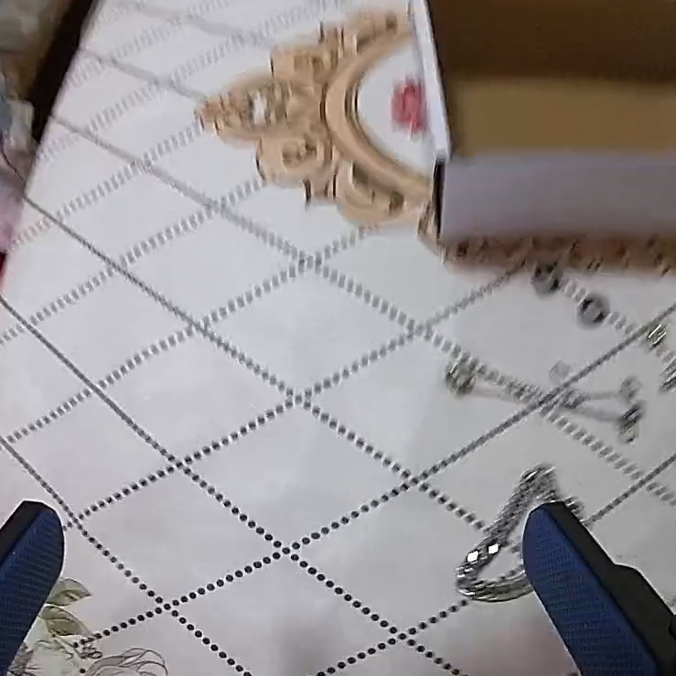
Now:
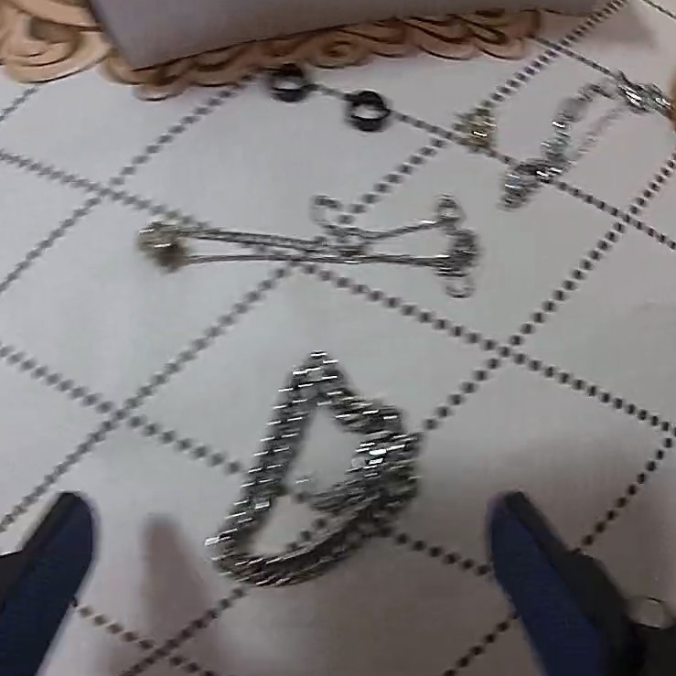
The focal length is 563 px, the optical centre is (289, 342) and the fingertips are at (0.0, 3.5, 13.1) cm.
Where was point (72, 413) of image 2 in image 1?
[381, 474]
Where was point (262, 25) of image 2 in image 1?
[537, 231]
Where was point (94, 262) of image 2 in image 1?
[407, 378]
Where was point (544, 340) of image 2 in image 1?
[667, 477]
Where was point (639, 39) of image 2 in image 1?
out of view
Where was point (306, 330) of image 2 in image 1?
[537, 448]
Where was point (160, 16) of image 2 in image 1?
[478, 223]
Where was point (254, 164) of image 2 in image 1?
[521, 332]
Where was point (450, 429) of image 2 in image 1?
[605, 522]
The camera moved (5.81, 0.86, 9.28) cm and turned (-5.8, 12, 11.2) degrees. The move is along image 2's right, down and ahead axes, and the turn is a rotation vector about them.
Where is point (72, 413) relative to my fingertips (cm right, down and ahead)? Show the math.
In image 1: (381, 474)
Lens distortion: too large to triangulate
Depth by eye ≈ 14.9 cm
Right of the camera ≈ -6.1 cm
Down from the camera ≈ 2.0 cm
Offset = (right, down, depth) - fingertips = (-6.1, 2.0, 14.9) - (0.0, 3.5, 13.1) = (-6.1, -1.5, 1.8) cm
If I closed now, would that point be between the fingertips? no
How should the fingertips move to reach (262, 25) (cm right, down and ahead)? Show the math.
In image 1: (537, 231)
Lens distortion: too large to triangulate
Depth by eye ≈ 16.0 cm
Right of the camera ≈ -0.9 cm
Down from the camera ≈ -10.2 cm
Offset = (right, down, depth) - fingertips = (-0.9, -10.2, 16.0) - (0.0, 3.5, 13.1) = (-0.9, -13.7, 2.9) cm
If I closed now, would that point be between the fingertips? no
